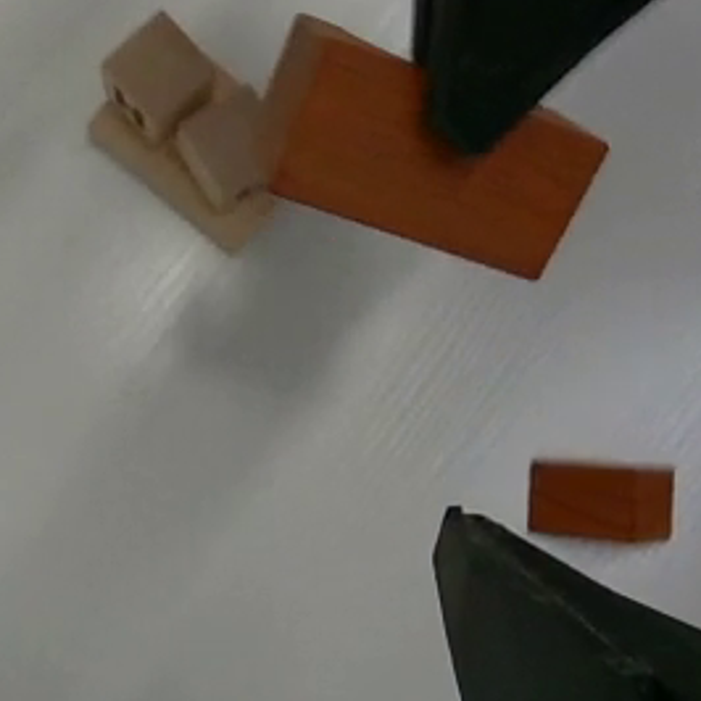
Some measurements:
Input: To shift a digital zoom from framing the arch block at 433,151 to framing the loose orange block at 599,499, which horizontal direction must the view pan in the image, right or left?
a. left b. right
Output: b. right
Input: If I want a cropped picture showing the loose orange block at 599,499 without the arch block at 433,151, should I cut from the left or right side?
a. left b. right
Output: a. left
